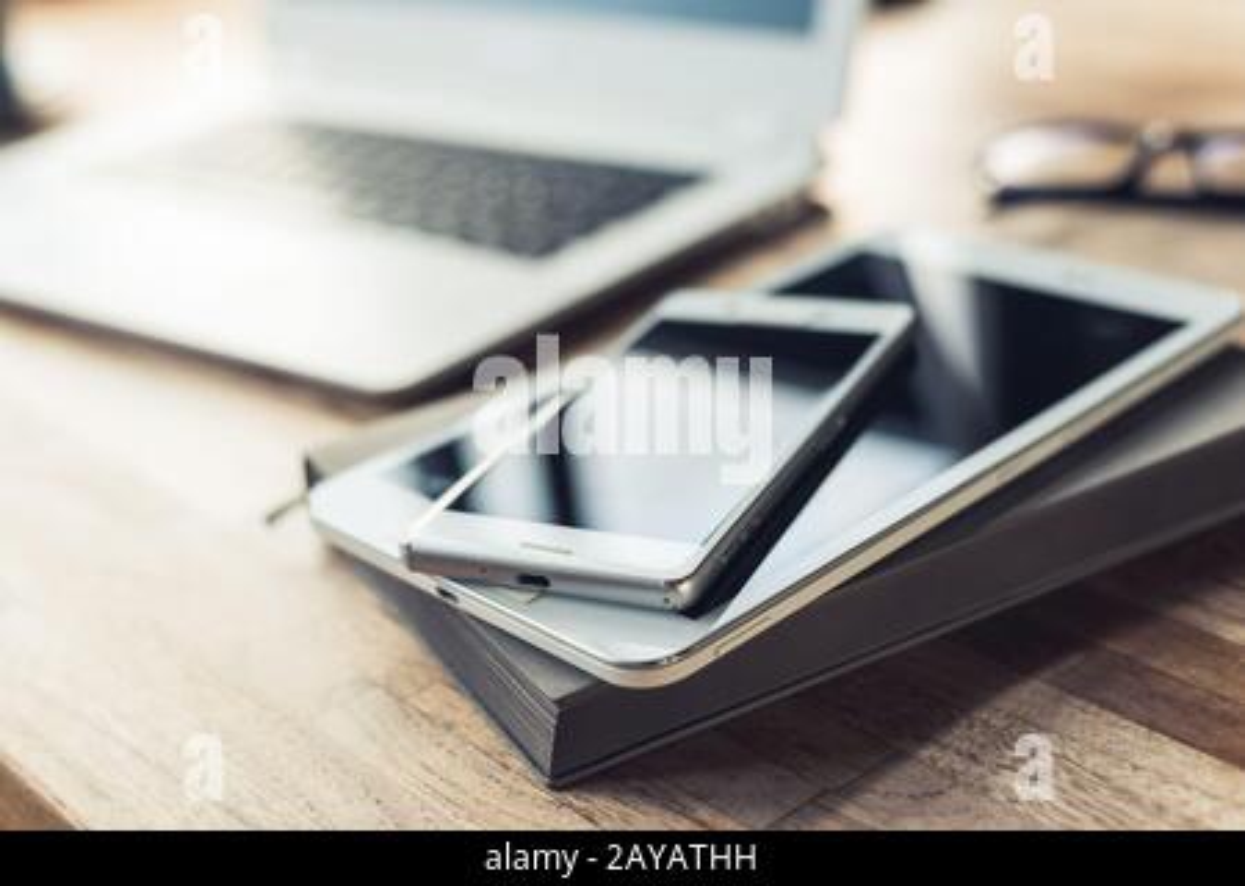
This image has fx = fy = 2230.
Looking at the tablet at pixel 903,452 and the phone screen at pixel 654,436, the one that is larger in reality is the tablet.
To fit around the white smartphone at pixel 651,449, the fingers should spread 6.5 centimeters.
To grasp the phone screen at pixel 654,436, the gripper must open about 5.5 centimeters.
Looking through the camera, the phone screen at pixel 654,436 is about 60.2 centimeters away.
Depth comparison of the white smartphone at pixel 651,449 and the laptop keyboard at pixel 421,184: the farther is the laptop keyboard.
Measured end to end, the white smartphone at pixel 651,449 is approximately 14.7 centimeters.
